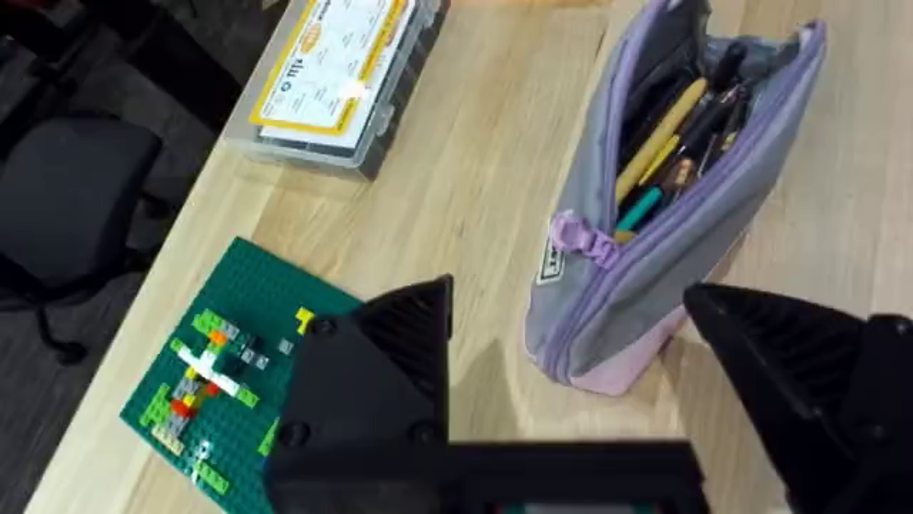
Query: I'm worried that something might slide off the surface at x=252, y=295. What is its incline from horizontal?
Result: 2 degrees
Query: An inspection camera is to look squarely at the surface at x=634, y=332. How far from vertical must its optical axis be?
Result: 75 degrees
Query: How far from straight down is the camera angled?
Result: 29 degrees
